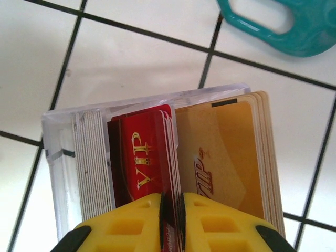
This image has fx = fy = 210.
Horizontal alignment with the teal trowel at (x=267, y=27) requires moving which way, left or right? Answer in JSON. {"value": "right"}
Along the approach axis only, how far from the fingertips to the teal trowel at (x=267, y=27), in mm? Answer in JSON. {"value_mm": 101}
